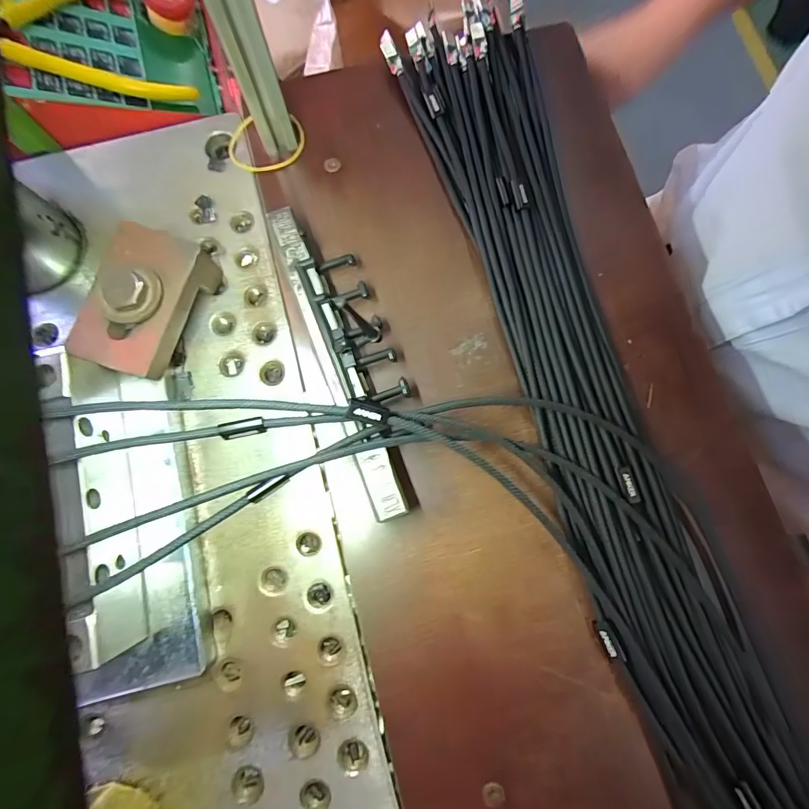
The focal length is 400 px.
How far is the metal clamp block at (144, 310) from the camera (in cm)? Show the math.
Opposite edges: (177, 235), (118, 372)
Real size ≈ 7.9 cm
Size in pixels = sqrt((177 - 118)^2 + (372 - 235)^2) = 149 px
Distance from the camera = focal length * real size / size in pixels = 400 * 7.9 / 149 = 21.2 cm
